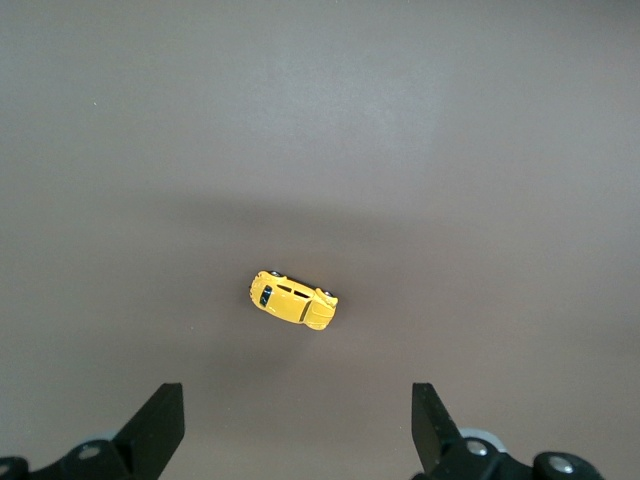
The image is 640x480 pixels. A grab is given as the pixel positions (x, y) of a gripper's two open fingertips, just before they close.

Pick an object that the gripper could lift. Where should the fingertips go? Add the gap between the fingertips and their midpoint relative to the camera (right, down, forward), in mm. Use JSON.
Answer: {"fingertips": [[275, 319], [301, 270]], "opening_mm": 71, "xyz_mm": [-42, 62, 475]}

